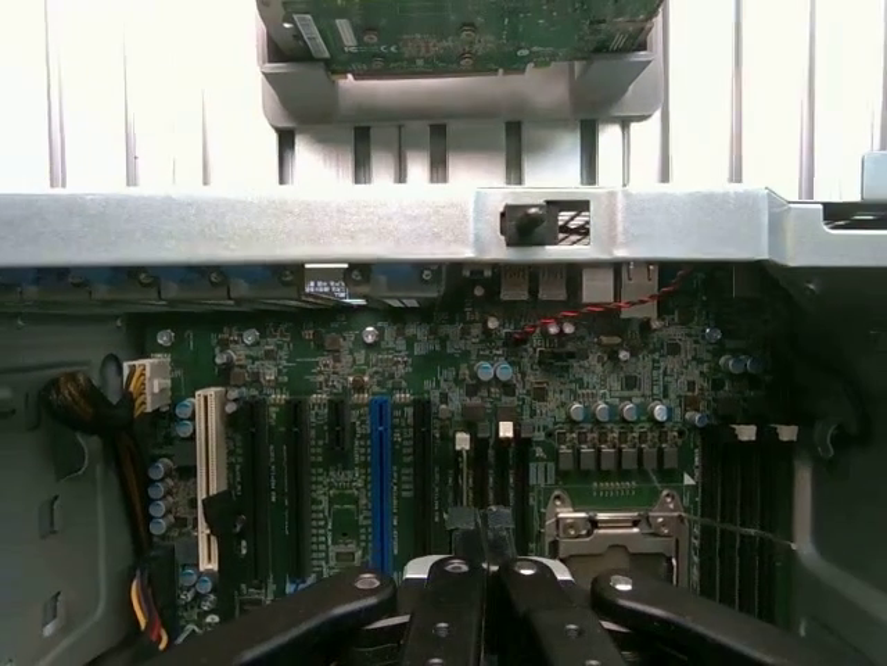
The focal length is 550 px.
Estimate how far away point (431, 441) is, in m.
0.268
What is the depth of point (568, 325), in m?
0.260
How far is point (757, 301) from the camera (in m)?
0.273
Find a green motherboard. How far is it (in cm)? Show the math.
Position in the image: (365, 38)
Edges: (297, 38), (645, 38)
Apparent size = 645 - 297 = 348 px
True size ≈ 14.9 cm
Depth = focal length · true size / apparent size = 550 · 14.9 / 348 = 23.5 cm
